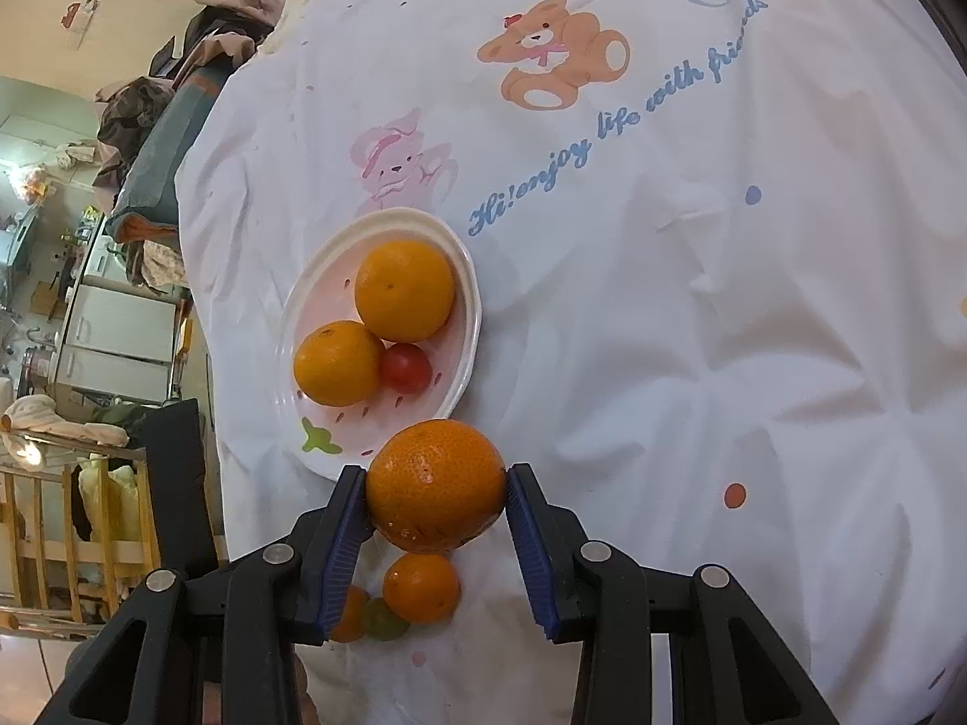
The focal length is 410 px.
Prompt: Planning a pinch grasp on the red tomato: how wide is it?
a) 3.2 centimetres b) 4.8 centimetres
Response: a

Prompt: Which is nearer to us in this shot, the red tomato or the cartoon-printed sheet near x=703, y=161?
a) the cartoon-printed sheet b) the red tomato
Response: a

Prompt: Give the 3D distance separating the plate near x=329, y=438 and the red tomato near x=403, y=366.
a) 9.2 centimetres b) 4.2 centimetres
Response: a

